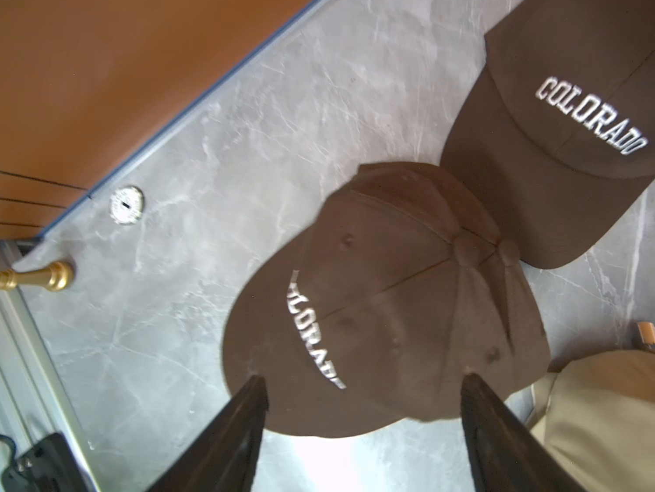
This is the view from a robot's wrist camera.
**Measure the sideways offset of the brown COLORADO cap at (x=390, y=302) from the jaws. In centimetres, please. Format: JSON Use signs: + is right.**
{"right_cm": 1.3}

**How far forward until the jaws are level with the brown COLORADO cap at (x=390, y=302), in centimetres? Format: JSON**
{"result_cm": 5.8}

